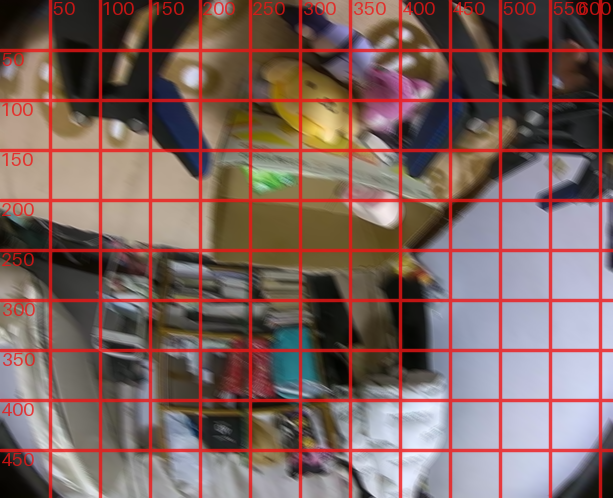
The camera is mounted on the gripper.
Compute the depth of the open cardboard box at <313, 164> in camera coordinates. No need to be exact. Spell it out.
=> eight inches
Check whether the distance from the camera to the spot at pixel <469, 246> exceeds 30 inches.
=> yes
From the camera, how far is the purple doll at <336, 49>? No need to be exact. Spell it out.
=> six inches
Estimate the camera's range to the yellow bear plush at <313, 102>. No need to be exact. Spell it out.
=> seven inches
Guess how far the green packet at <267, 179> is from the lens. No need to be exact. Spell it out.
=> eleven inches
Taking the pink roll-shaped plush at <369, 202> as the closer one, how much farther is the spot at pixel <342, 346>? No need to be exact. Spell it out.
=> thirty inches
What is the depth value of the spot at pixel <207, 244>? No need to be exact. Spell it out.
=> seventeen inches
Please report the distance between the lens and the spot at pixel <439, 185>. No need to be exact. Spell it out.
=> fifteen inches
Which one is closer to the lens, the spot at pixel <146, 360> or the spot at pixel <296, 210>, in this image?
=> the spot at pixel <296, 210>
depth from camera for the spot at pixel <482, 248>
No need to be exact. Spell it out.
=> thirty-six inches
